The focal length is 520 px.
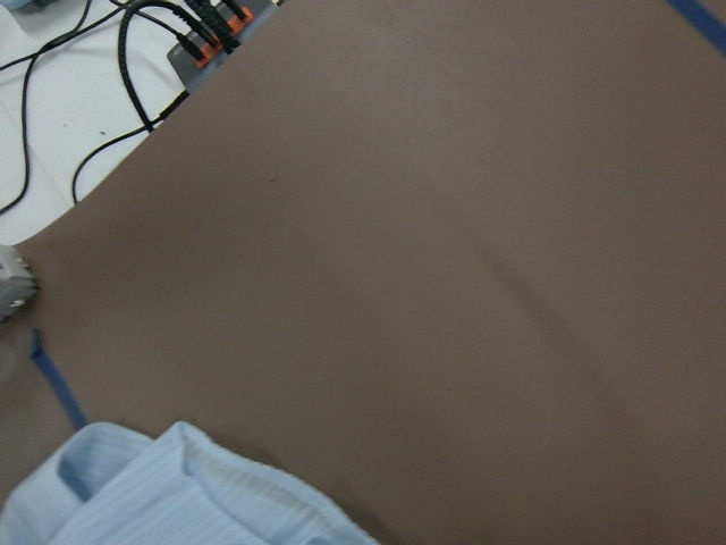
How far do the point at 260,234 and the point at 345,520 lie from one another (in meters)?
0.163

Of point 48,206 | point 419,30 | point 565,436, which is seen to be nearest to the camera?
point 565,436

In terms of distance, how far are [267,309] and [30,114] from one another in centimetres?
35.5

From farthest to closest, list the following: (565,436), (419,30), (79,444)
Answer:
(79,444) → (419,30) → (565,436)

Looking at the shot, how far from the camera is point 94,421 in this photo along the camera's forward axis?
1.044 feet

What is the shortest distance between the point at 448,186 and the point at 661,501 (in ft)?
0.592

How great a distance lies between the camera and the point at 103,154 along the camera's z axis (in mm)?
460

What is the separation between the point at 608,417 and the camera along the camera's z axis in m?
0.247

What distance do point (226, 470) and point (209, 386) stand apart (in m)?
0.047

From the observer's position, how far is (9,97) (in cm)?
49.0

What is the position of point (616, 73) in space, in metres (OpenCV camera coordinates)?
(0.128, -0.100, 0.265)

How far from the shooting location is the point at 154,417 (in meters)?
0.308

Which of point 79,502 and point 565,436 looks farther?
point 79,502

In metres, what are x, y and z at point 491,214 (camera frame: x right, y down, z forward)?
(0.066, -0.030, 0.274)

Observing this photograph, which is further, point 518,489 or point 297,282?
point 297,282

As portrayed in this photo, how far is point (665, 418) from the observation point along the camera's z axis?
24.0 centimetres

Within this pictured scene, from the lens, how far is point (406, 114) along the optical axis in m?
0.290

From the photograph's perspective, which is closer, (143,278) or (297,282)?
(297,282)

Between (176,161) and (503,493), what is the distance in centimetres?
26.2

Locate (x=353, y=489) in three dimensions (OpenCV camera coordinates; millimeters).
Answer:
(-6, 115, 276)

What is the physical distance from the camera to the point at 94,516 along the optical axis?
307 mm

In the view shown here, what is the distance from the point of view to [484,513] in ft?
0.850

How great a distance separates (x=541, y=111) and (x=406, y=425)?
17.7 cm
